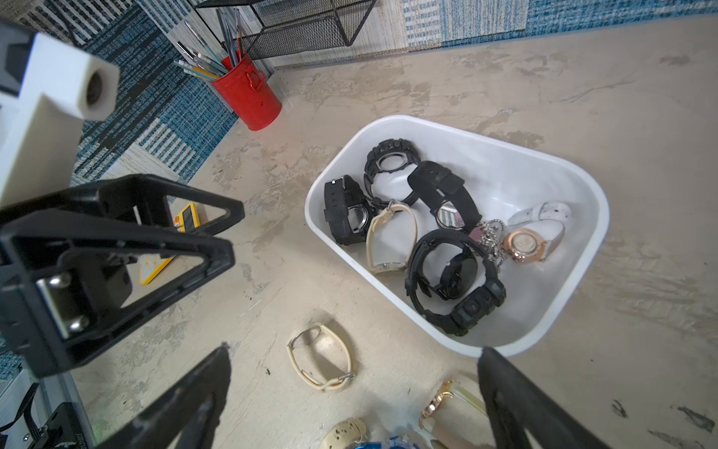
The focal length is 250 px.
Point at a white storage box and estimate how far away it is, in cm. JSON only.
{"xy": [514, 178], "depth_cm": 24.0}
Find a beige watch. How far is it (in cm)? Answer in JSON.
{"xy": [380, 220], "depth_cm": 28.6}
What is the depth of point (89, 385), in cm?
38.1
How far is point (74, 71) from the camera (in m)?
0.126
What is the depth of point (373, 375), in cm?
24.0
